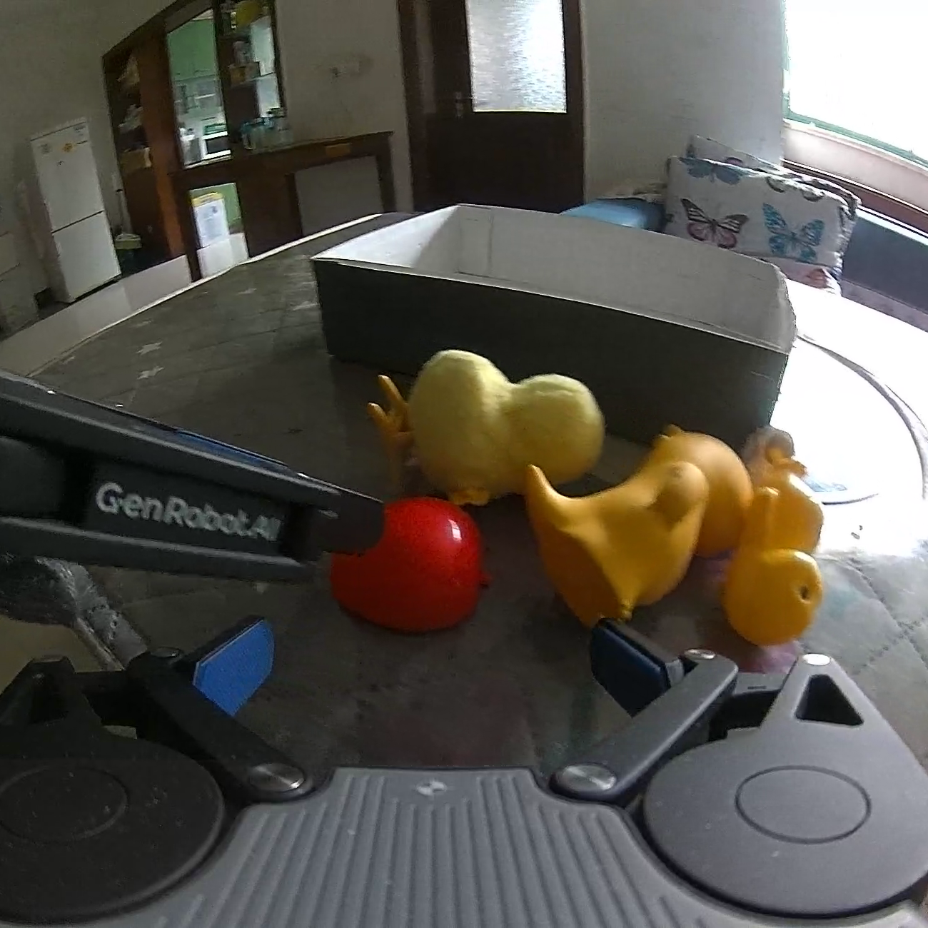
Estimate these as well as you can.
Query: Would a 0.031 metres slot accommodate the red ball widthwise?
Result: no
